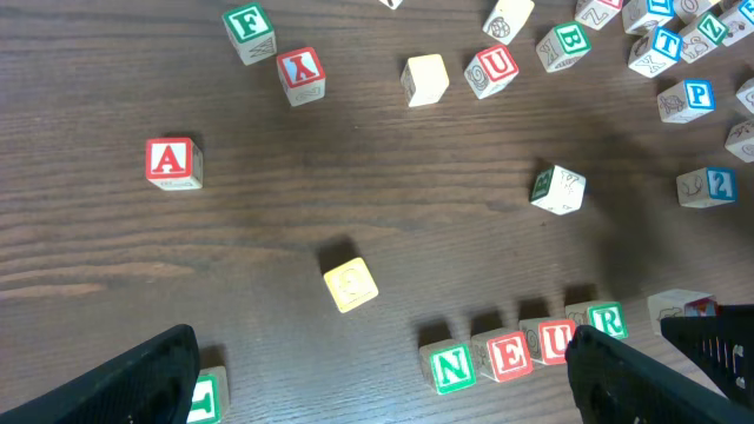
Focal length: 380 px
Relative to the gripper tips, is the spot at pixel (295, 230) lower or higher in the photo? higher
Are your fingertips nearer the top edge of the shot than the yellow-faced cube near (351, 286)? no
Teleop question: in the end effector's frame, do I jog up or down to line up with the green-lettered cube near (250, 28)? up
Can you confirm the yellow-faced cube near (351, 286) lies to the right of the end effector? no
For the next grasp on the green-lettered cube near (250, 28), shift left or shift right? left
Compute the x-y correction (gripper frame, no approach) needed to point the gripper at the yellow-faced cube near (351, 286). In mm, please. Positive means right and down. [-19, 94]
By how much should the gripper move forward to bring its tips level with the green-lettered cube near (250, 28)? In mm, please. 256
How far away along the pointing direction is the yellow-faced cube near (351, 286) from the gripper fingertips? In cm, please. 14.8
